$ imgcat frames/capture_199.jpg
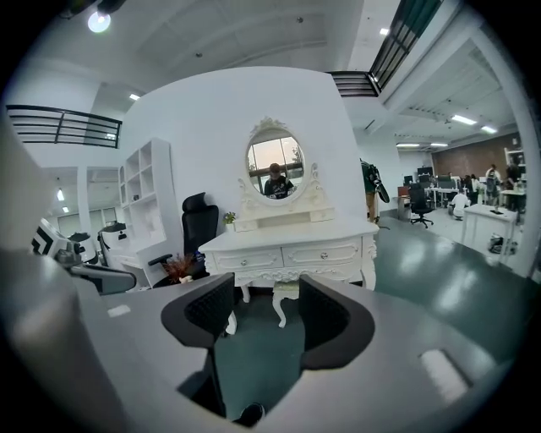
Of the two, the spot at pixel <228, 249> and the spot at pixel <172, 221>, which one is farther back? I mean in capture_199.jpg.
spot at pixel <172, 221>
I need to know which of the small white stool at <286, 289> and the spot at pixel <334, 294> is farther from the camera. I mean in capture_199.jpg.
small white stool at <286, 289>
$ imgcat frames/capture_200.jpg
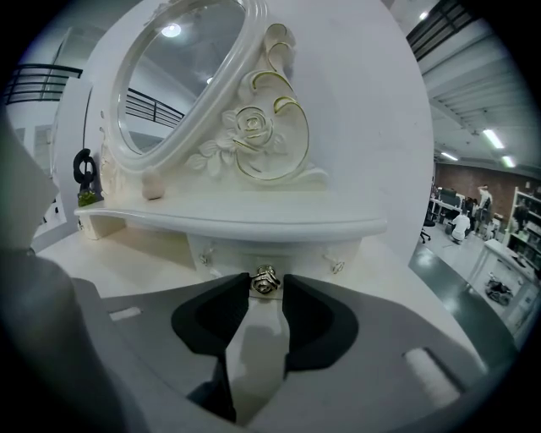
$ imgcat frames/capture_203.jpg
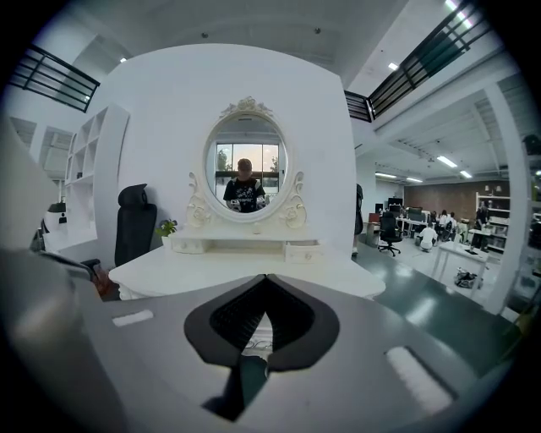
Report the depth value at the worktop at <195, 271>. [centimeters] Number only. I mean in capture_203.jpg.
40.6
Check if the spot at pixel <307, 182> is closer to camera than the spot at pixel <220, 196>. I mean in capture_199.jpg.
yes
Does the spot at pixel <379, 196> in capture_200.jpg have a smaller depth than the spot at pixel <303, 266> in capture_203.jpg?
yes
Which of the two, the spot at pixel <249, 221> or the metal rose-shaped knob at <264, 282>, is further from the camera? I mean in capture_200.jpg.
metal rose-shaped knob at <264, 282>
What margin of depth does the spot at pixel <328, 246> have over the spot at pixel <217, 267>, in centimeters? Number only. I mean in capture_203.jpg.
22.6
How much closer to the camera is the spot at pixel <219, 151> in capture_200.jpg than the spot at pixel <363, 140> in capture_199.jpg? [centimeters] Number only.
251.3
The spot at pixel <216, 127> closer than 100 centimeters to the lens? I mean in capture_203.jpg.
yes
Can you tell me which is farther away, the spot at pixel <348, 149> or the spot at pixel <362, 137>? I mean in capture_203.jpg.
spot at pixel <362, 137>
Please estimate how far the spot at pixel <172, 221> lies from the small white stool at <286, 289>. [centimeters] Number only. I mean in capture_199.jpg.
133.3
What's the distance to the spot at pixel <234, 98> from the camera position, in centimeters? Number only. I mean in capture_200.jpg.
15.9
